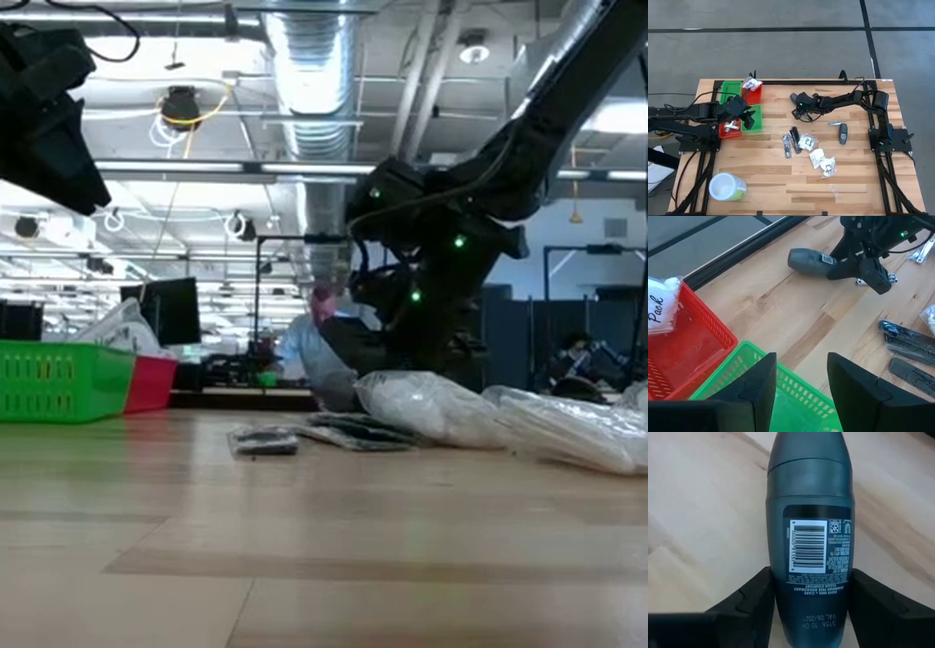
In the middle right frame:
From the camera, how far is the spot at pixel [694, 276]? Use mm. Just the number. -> 343
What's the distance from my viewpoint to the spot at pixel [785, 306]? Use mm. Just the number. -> 339
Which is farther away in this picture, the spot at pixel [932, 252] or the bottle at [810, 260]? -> spot at pixel [932, 252]
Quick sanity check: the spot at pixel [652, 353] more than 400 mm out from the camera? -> No.
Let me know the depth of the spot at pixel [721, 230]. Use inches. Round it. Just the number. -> 70
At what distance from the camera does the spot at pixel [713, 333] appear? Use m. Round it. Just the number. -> 0.29
